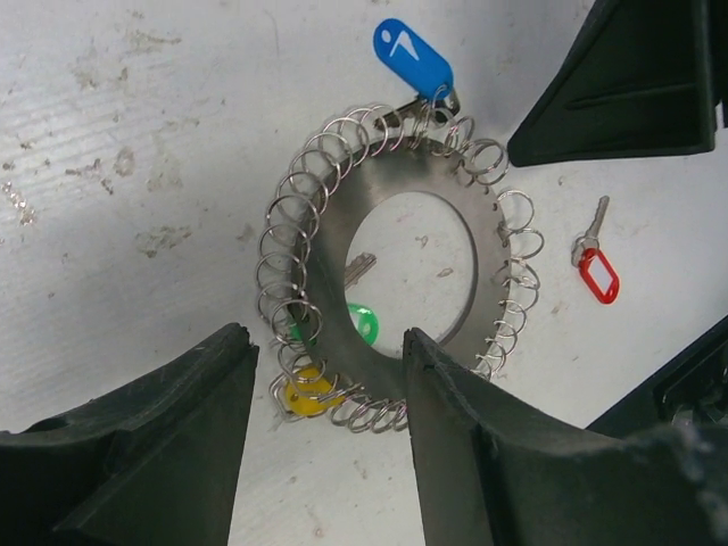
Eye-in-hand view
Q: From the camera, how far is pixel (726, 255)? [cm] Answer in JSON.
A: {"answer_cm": 42.3}
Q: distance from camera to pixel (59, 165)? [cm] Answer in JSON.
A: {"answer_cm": 17.4}
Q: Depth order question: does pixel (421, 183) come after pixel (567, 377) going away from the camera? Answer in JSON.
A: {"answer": false}
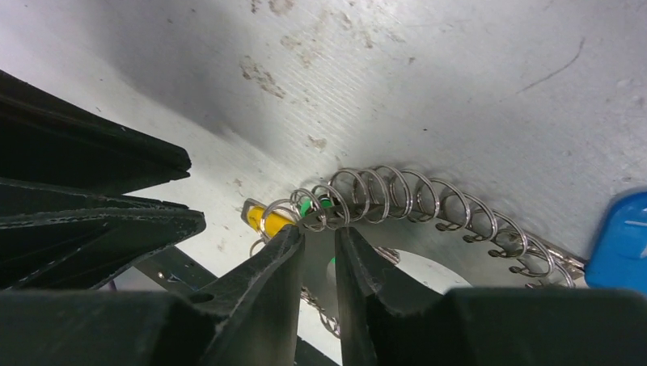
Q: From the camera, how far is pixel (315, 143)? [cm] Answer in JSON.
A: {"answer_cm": 15.0}
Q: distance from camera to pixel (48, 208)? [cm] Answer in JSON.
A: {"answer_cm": 10.2}
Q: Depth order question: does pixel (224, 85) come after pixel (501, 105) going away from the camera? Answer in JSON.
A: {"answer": true}
